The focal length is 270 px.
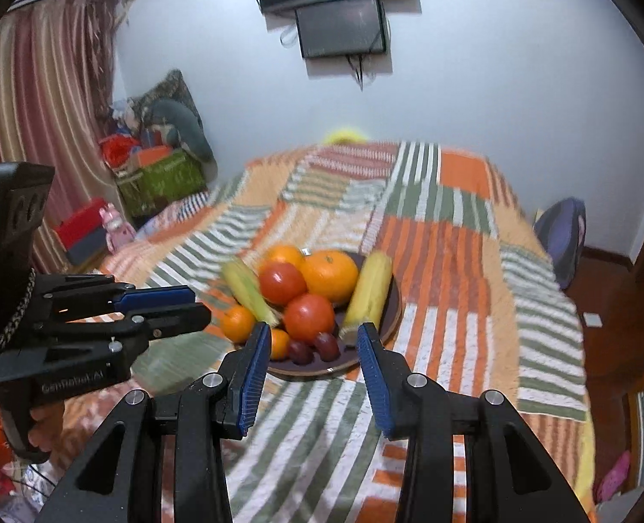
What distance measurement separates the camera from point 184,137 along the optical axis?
1.353 meters

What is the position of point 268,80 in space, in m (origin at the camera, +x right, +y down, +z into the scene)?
(-0.271, -0.965, 1.157)

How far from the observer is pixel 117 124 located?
1308mm

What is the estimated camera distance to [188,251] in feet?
1.437

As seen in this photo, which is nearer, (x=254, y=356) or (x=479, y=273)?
(x=254, y=356)

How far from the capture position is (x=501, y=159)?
1.039m

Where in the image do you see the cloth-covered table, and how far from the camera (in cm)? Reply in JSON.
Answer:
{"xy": [449, 248], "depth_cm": 35.7}

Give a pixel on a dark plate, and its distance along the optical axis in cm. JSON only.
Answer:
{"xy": [391, 321], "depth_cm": 25.4}

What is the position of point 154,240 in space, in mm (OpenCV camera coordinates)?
(-332, -44, 451)

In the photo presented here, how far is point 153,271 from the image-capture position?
0.388m

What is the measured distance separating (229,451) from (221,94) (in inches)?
65.53

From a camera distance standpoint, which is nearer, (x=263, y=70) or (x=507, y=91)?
(x=507, y=91)

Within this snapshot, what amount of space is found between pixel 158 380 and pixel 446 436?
30.3 cm

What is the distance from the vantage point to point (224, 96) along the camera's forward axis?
4.165 ft

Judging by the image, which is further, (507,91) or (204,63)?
(204,63)

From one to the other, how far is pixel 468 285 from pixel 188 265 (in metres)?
0.430

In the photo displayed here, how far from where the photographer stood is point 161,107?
1.215m

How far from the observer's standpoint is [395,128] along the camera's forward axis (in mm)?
1151

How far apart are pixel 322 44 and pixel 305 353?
1260mm

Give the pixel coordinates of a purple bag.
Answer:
(562, 235)
